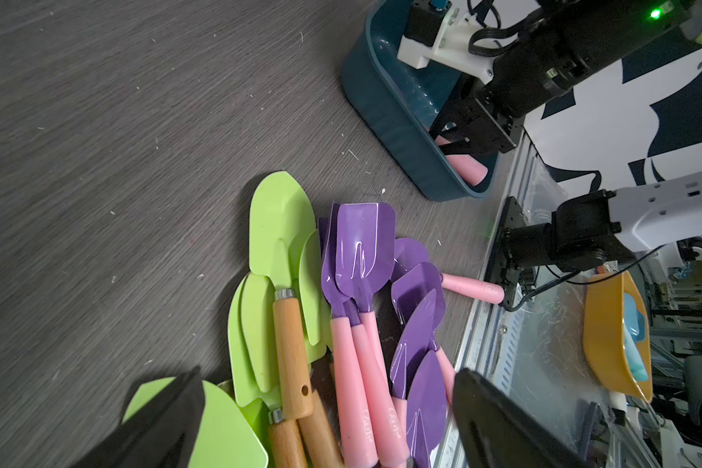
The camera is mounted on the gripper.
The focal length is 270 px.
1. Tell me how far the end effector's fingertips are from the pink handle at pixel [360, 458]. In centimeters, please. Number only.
14.2
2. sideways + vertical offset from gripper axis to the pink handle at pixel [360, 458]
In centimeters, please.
2.7 right; 13.2 down
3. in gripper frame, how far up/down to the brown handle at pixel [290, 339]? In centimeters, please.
7.1 down
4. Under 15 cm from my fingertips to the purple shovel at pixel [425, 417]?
No.
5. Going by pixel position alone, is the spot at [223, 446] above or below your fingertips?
Below.
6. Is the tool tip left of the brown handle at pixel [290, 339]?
No.
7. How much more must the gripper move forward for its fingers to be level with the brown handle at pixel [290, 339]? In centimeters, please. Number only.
8.8
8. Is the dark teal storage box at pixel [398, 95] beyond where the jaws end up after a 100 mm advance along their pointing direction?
Yes.
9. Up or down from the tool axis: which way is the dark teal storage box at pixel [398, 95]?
up
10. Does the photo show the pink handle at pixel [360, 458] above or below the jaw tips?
Below.
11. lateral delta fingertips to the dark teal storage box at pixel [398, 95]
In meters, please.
0.079 right
